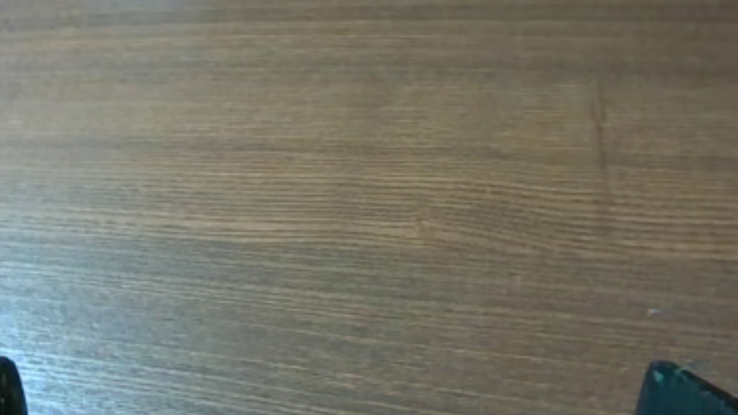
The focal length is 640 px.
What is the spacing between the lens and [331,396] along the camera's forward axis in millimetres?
233

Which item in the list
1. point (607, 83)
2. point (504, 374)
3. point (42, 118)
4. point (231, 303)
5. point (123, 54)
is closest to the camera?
point (504, 374)

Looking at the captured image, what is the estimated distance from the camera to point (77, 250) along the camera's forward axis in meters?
0.281

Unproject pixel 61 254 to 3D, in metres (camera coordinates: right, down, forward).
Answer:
(-0.138, 0.021, 0.280)

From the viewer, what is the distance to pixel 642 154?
28.4 centimetres

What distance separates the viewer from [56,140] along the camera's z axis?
0.324 metres

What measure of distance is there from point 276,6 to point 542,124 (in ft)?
0.576

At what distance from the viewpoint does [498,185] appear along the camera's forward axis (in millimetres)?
281

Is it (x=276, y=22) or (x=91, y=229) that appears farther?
(x=276, y=22)

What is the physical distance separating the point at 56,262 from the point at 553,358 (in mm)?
211

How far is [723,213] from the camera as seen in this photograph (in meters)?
0.263

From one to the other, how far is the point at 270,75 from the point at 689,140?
0.671ft

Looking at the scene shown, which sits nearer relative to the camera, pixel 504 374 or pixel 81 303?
pixel 504 374

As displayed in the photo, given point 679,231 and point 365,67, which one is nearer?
point 679,231

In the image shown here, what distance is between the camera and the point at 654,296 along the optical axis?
0.245 metres

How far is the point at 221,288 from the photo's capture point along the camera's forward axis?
0.263 meters

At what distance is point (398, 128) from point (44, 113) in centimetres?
19.6

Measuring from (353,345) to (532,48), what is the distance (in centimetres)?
18.4

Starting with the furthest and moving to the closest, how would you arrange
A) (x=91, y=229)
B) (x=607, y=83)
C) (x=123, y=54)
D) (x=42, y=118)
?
(x=123, y=54), (x=42, y=118), (x=607, y=83), (x=91, y=229)

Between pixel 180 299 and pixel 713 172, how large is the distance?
0.228 meters

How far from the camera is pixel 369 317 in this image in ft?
0.819

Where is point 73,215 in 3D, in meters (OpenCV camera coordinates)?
(-0.139, 0.004, 0.293)

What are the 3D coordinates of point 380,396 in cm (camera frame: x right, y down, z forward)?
(0.4, 6.6, 23.2)
